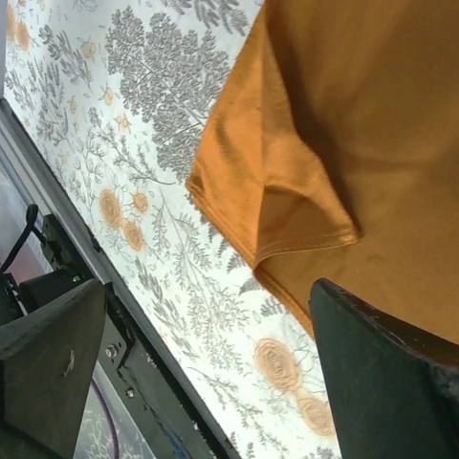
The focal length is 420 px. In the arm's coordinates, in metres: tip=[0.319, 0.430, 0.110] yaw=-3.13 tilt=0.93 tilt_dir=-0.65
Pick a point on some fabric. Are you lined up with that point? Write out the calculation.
Fabric: pixel (406, 134)
Spot straight below the gripper: (346, 222)
Error right in the image ≈ 0.023 m
Error up in the image ≈ 0.046 m
Image right, in the arm's axes = (cos(yaw), sin(yaw)) = (cos(-3.13), sin(-3.13)) = (-1.000, -0.012)
Image up, in the arm's axes = (-sin(yaw), cos(yaw)) = (0.012, -1.000)
Move = error right · image right + error up · image up = 0.023 · (-1.000, -0.012) + 0.046 · (0.012, -1.000) = (-0.022, -0.046) m
Target = tip + move = (0.319, 0.430) + (-0.022, -0.046) = (0.297, 0.384) m
Length of the move = √((-0.022)² + (-0.046)²) = 0.051 m
Lined up (within 0.02 m)? 0.051 ≥ 0.02, so no
